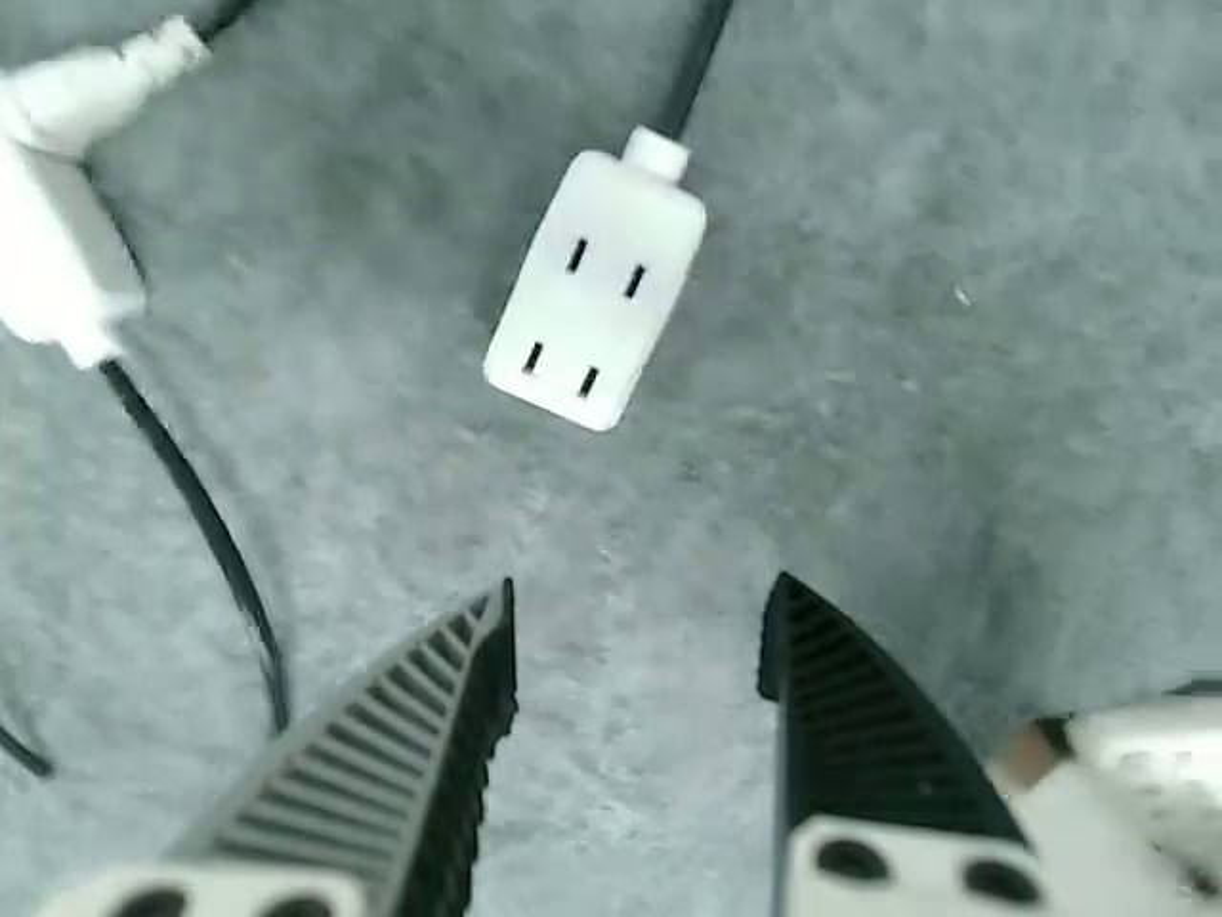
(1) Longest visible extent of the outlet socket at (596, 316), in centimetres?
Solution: roughly 5.8 centimetres
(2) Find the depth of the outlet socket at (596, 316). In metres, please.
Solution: roughly 0.171 metres
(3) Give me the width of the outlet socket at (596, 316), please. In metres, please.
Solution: roughly 0.030 metres
